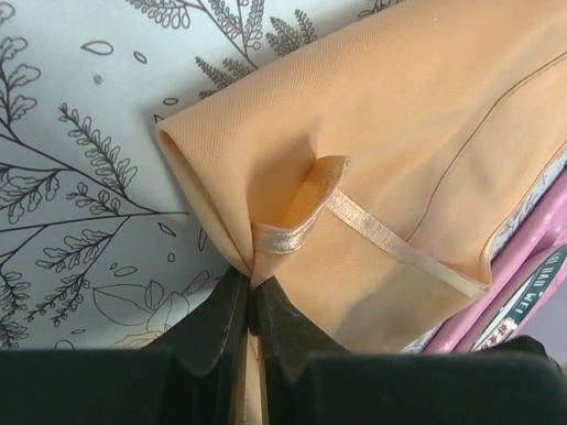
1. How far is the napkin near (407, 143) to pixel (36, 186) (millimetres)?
About 137 mm
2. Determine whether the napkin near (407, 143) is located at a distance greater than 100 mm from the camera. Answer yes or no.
Yes
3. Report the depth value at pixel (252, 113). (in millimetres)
About 110 mm
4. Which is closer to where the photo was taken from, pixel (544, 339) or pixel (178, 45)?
Pixel (178, 45)
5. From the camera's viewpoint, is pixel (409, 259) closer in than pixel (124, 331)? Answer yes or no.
No
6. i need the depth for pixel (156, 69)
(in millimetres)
About 93 mm
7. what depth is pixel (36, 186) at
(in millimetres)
About 88 mm
